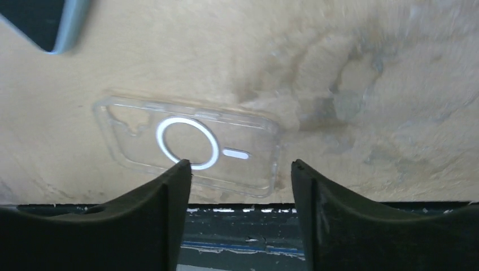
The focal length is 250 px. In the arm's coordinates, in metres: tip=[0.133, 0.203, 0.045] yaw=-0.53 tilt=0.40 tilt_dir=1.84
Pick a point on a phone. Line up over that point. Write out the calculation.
Phone: at (47, 21)
Going straight down, the gripper lands at: (257, 131)
Gap right in the picture ≈ -0.136 m
Gap up in the picture ≈ 0.071 m
Picture right, in the arm's axes = (cos(yaw), sin(yaw)) = (cos(-0.53), sin(-0.53)) = (0.863, -0.506)
Picture up, in the arm's axes = (-sin(yaw), cos(yaw)) = (0.506, 0.863)
Move = gap right * picture right + gap up * picture up = -0.136 * (0.863, -0.506) + 0.071 * (0.506, 0.863) = (-0.081, 0.130) m
New position = tip + move = (0.133, 0.203) + (-0.081, 0.130) = (0.052, 0.333) m
Length of the move = sqrt((-0.081)^2 + 0.130^2) = 0.153 m
Lined up to begin with (within 0.02 m)? 0.153 >= 0.02, so no
